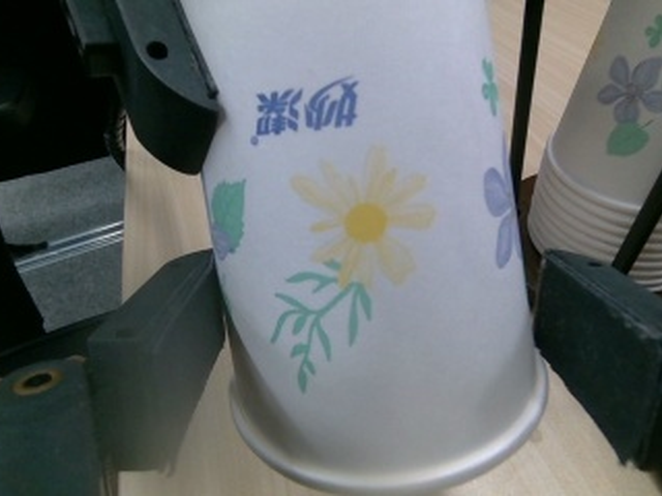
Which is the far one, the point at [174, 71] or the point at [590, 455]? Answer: the point at [590, 455]
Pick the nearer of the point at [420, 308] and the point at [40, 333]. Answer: the point at [420, 308]
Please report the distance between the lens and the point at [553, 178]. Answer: 18.2 centimetres
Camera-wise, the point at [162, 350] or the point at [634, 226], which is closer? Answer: the point at [162, 350]
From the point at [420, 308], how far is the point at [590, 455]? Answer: 13.2 centimetres
